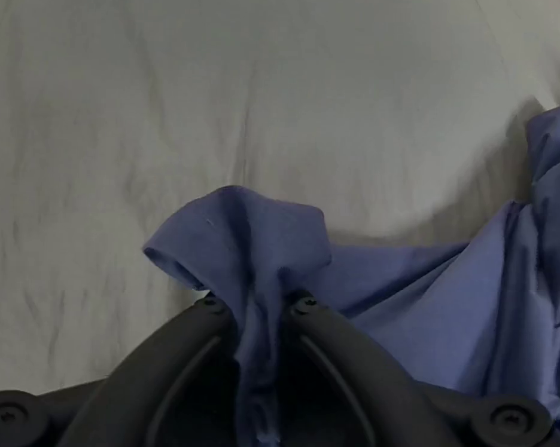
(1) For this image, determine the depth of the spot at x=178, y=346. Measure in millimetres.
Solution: 79 millimetres
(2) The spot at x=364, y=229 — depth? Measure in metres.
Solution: 0.172 metres
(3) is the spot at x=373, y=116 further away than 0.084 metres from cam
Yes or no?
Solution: Yes
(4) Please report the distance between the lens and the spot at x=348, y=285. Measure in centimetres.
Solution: 15.3 centimetres
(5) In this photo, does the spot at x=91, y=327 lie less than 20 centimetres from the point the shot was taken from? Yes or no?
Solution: Yes
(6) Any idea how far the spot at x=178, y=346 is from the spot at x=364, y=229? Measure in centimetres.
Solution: 11.7 centimetres
